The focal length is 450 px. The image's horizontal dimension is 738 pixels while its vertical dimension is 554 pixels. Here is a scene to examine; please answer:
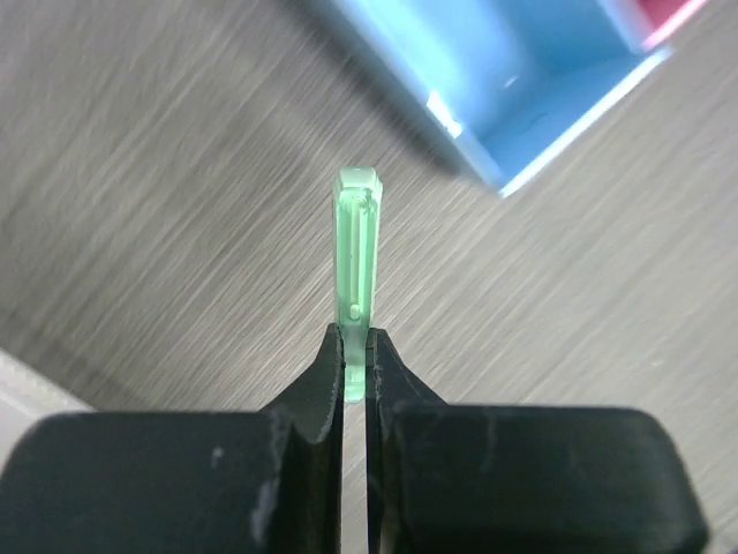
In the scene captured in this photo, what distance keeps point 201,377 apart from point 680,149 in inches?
12.01

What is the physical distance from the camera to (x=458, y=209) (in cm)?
25.1

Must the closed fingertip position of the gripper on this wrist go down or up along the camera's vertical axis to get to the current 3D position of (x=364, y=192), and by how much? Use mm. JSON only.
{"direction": "up", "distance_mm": 41}

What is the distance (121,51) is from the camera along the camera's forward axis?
0.700ft

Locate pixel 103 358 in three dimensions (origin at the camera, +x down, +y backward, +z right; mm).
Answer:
(44, -251, -149)

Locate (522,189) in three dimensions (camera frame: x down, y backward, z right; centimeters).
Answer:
(-5.0, -25.2, 8.5)

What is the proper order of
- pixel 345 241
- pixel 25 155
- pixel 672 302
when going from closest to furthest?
pixel 345 241 → pixel 25 155 → pixel 672 302

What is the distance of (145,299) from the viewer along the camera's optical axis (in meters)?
0.245

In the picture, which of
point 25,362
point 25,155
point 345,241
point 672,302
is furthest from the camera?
point 672,302

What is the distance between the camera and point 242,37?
217 mm

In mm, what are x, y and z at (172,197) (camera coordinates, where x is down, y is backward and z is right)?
(-42, -233, -102)

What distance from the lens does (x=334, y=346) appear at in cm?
12.2

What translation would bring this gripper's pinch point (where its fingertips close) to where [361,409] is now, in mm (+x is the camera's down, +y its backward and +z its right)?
(61, -128, -2)

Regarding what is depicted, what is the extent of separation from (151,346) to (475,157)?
0.654 ft

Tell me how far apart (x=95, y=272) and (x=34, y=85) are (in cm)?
9.3

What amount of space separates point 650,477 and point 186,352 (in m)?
0.257

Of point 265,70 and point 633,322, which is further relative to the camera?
point 633,322

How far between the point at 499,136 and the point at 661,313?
0.535 feet

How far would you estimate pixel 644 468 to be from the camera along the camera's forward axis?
0.032m

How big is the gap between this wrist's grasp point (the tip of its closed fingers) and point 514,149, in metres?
0.109

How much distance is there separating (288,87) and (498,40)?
10.9 cm

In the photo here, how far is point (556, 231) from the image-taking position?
0.261 m

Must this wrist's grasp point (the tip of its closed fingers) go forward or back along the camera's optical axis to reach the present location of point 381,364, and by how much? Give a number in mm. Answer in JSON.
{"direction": "back", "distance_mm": 42}

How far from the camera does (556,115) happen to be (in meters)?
0.188

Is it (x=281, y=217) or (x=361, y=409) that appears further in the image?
(x=361, y=409)

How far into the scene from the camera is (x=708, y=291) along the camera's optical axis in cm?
28.3

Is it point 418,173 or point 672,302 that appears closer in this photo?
point 418,173
